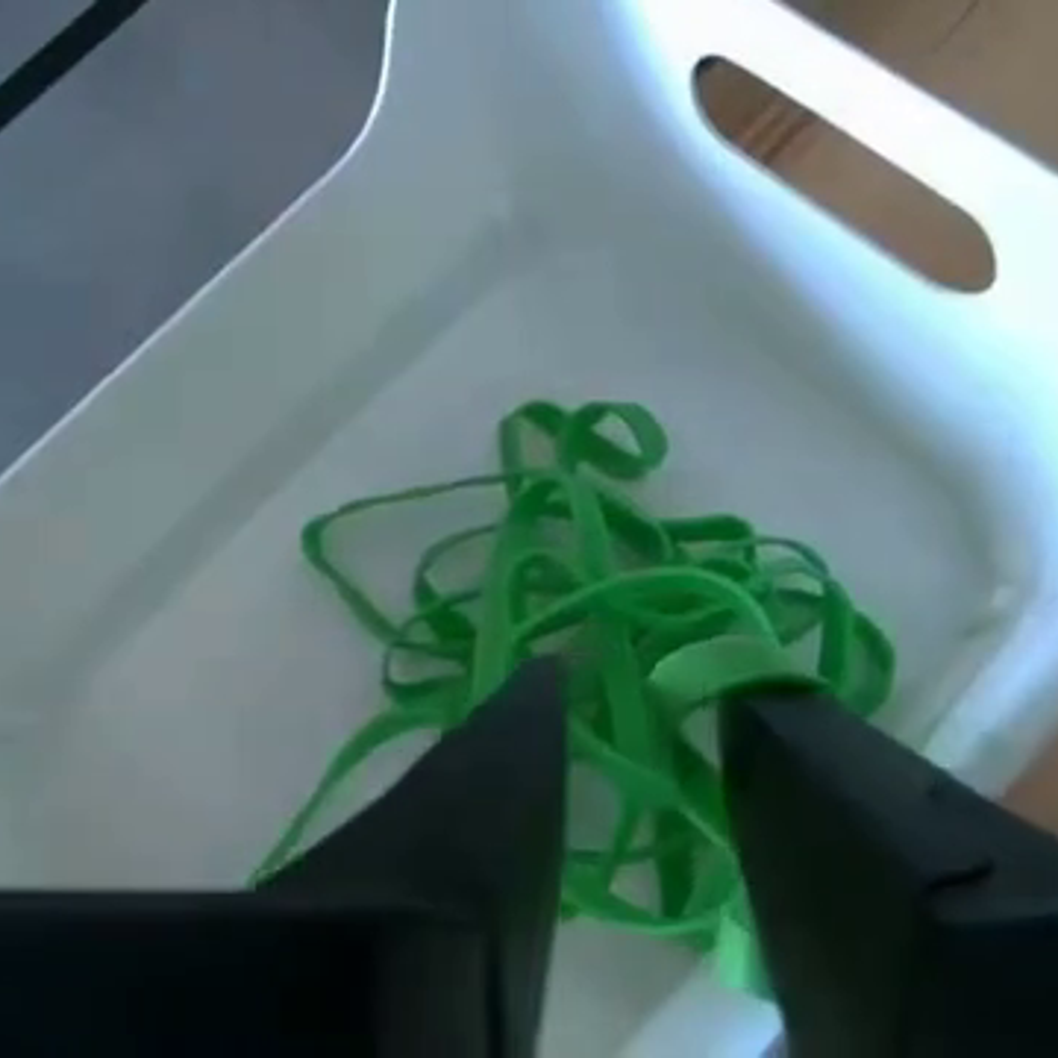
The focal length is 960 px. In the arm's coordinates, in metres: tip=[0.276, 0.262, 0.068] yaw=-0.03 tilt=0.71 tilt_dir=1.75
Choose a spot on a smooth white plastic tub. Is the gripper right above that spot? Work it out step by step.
Smooth white plastic tub: pixel (54, 715)
Where the gripper would land: (693, 770)
Offset right in the picture ≈ -0.126 m
Offset up in the picture ≈ 0.012 m
Picture right, in the arm's axes = (cos(yaw), sin(yaw)) = (cos(-0.03), sin(-0.03)) = (1.000, -0.030)
Picture up, in the arm's axes = (-sin(yaw), cos(yaw)) = (0.030, 1.000)
Move = offset right × picture right + offset up × picture up = -0.126 × (1.000, -0.030) + 0.012 × (0.030, 1.000) = (-0.126, 0.016) m
Goal = tip + move = (0.276, 0.262) + (-0.126, 0.016) = (0.150, 0.278) m
Distance to move = √((-0.126)² + 0.016²) = 0.127 m
Lined up (within 0.02 m)? 0.127 ≥ 0.02, so no
